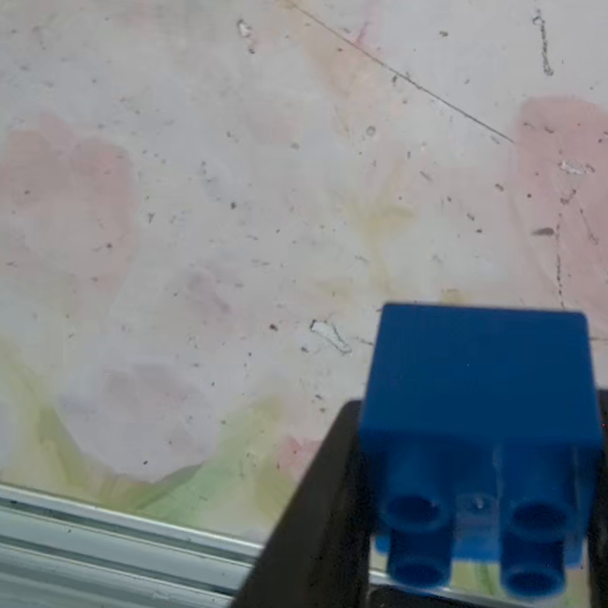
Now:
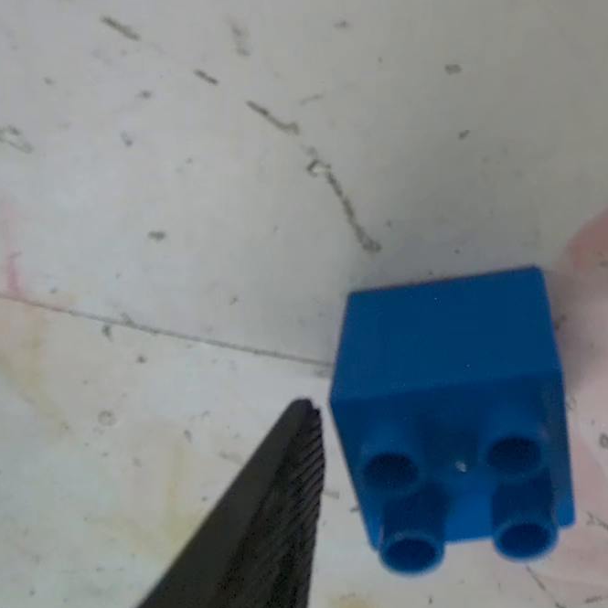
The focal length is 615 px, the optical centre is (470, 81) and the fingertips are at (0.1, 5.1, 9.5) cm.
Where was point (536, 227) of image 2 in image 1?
out of view
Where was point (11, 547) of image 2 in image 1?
[281, 197]
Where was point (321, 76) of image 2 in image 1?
out of view
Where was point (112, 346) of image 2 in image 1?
[393, 89]
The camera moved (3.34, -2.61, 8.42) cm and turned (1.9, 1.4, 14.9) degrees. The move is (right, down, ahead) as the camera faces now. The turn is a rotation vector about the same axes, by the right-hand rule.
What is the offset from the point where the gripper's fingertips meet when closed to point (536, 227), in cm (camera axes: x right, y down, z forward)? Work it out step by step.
Same point in image 1: out of view, so can't triangulate
Estimated depth: about 9.6 cm
Right of the camera: about 1.0 cm
Down from the camera: about 2.1 cm
From the fingertips = (right, down, depth) - fingertips = (1.0, 2.1, 9.6) - (0.1, 5.1, 9.5) = (0.9, -3.0, 0.1) cm
Between the fingers? no
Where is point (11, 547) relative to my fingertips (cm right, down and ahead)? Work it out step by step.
Same point in image 1: (281, 197)
Lens distortion: small
Corrected for the turn = (281, 197) rotated by (-1.9, -1.4, -14.9) degrees = (303, 266)
Disparity in x = 303 - 11 = 292 px
Pixels from centre = 303 - 470 = -167 px
Depth = (focal length * move right - pixels from centre * move ahead) / disparity = (615 * 3.34 - (-167) * 8.42) / 292 = (2054.1 - (-1406.14)) / 292 = 3460.24 / 292 = 11.9 cm
Right of the camera: about -8.9 cm
Down from the camera: about 8.5 cm
From the fingertips = (right, down, depth) - fingertips = (-8.9, 8.5, 11.9) - (0.1, 5.1, 9.5) = (-9.0, 3.4, 2.4) cm
Between the fingers? no
